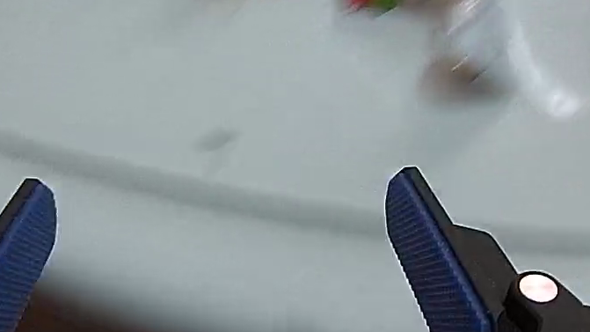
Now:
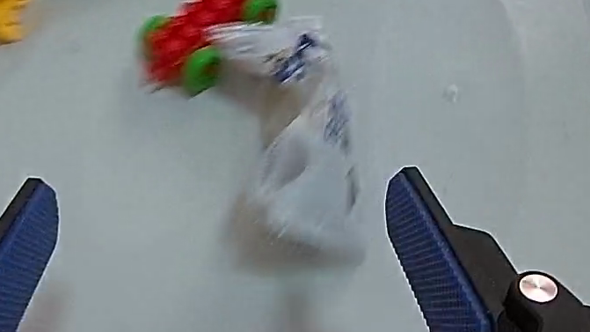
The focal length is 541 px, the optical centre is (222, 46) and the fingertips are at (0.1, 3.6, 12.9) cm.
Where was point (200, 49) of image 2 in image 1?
out of view
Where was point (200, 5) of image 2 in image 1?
out of view
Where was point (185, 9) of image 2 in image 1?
out of view
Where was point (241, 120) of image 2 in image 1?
[418, 24]
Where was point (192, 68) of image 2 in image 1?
out of view
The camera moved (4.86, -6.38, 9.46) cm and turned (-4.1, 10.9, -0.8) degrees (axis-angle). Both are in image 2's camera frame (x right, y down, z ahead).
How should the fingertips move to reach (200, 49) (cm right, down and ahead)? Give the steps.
In image 1: out of view, so can't triangulate
Estimated depth ≈ 23.1 cm
Right of the camera = (x - centre x) × depth / focal length = (200 - 222) × 23.1 / 541 = -0.9 cm
Down from the camera = (y - centre y) × depth / focal length = (49 - 46) × 23.1 / 541 = 0.1 cm
Offset = (right, down, depth) - fingertips = (-0.9, 0.1, 23.1) - (0.1, 3.6, 12.9) = (-1.0, -3.5, 10.2) cm
If I closed now, would that point be between the fingertips? no
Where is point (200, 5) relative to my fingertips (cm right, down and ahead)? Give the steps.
In image 1: out of view, so can't triangulate
Estimated depth ≈ 24.4 cm
Right of the camera = (x - centre x) × depth / focal length = (200 - 222) × 24.4 / 541 = -1.0 cm
Down from the camera = (y - centre y) × depth / focal length = (5 - 46) × 24.4 / 541 = -1.8 cm
Offset = (right, down, depth) - fingertips = (-1.0, -1.8, 24.4) - (0.1, 3.6, 12.9) = (-1.1, -5.4, 11.5) cm
If I closed now, would that point be between the fingertips? no
